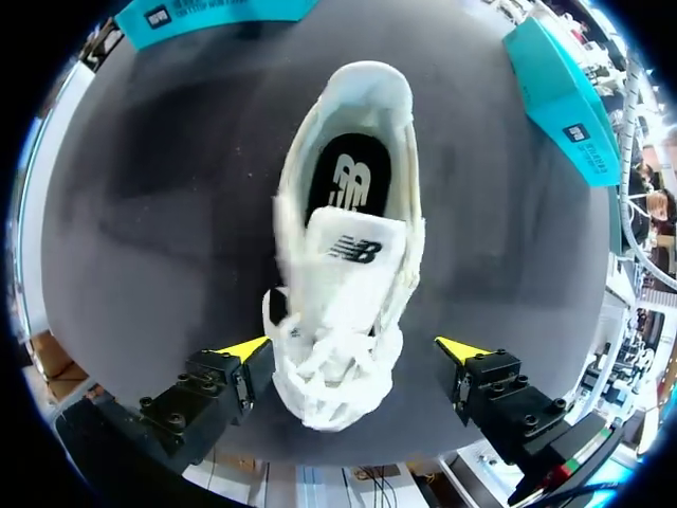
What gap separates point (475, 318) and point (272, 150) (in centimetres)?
30.0

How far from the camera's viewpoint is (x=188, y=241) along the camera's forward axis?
0.178 metres

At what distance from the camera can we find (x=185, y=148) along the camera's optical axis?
0.546ft

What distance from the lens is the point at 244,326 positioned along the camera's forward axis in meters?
0.195

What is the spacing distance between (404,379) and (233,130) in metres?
0.336

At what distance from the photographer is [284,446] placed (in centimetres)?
21.3

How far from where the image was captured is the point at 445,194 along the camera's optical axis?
22.5 cm

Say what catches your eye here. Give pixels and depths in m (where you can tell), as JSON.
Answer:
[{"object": "shoe", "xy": [344, 211]}, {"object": "black insole", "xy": [350, 181], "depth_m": 0.155}]

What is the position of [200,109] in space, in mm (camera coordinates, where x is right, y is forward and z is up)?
(-175, 164, 172)

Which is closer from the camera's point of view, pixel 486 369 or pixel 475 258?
pixel 486 369

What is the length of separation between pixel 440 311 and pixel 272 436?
0.269 meters

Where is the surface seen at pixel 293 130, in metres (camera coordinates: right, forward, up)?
(-0.060, 0.189, 0.129)

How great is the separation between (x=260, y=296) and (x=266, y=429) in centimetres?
18.2

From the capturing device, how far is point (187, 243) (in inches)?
6.99

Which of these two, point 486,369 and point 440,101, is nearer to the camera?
point 486,369

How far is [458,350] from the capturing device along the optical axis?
88mm

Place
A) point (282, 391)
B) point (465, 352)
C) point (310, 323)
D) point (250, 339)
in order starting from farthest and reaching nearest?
point (250, 339) → point (282, 391) → point (310, 323) → point (465, 352)

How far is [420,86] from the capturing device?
0.210 m
